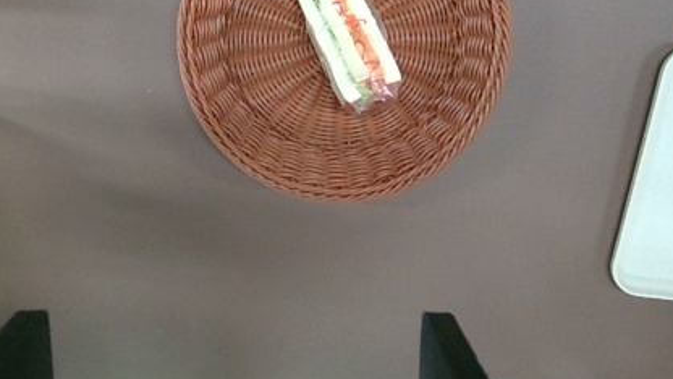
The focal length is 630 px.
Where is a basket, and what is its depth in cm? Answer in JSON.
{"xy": [251, 102], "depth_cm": 61.0}
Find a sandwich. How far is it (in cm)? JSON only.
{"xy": [345, 29], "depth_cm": 51.1}
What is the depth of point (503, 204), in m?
0.641
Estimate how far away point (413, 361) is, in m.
0.681
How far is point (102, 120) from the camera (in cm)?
63.1
